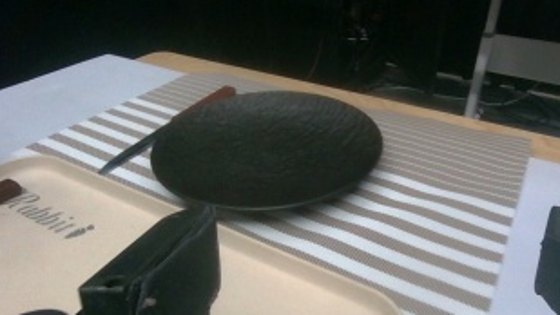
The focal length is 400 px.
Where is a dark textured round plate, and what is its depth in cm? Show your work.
Position in the image: (270, 149)
Edges: (153, 151), (381, 151)
Span in the image = 381 - 153 = 228 px
True span ≈ 20.1 cm
Distance from the camera = focal length * true span / span in the image = 400 * 20.1 / 228 = 35.3 cm
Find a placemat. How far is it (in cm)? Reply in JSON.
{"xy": [412, 234], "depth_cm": 30.0}
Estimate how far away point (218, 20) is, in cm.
151.1
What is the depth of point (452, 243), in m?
0.292
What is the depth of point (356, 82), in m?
1.909
